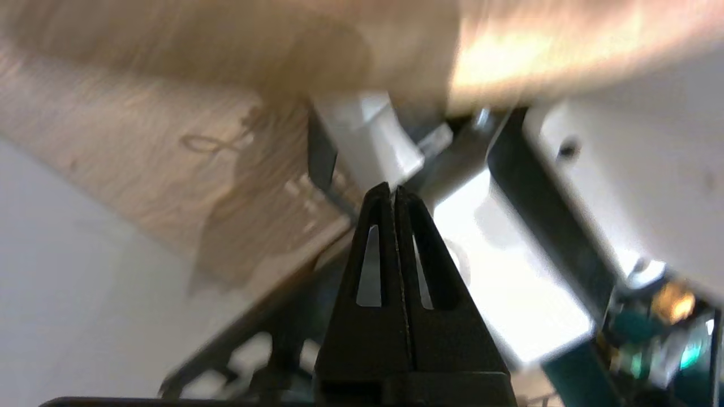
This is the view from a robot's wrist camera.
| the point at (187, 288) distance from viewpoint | 83.9 centimetres |
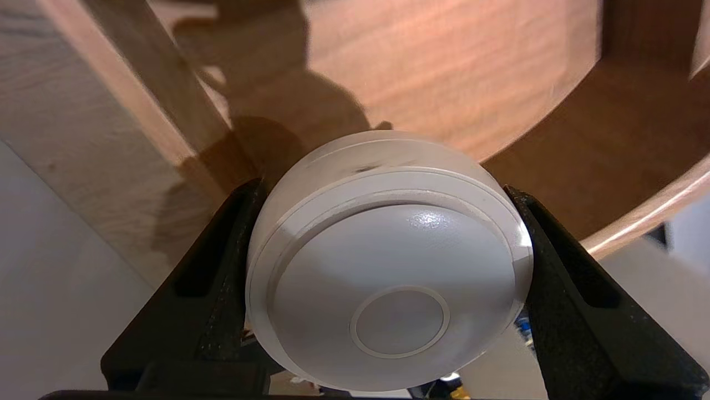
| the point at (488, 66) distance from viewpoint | 23.9 centimetres |
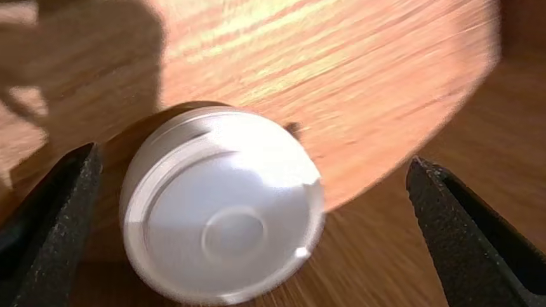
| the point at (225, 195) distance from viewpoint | 14.8 centimetres |
